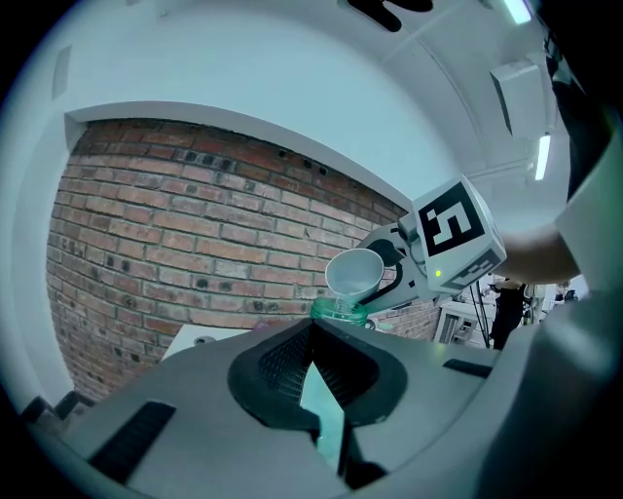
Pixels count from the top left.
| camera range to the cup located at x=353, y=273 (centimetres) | 21.9 |
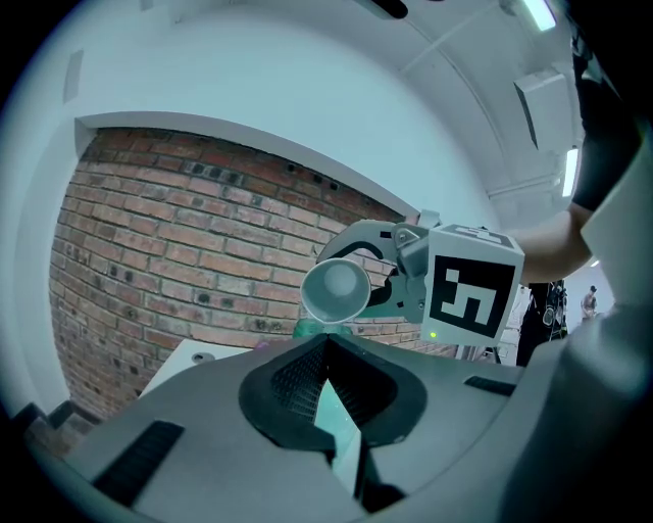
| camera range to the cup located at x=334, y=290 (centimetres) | 18.7 |
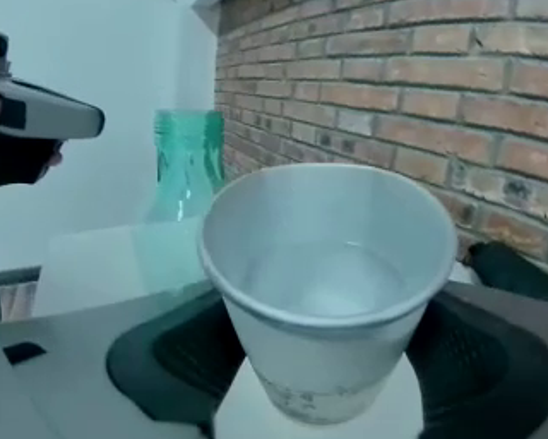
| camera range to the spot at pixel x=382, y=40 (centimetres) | 40.5 |
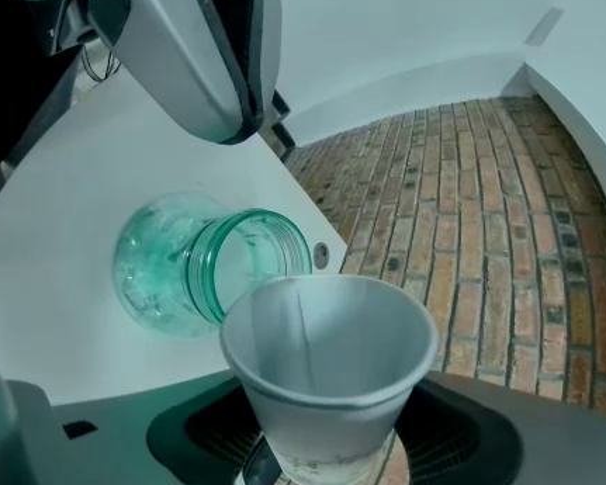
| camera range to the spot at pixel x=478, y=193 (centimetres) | 46.0 |
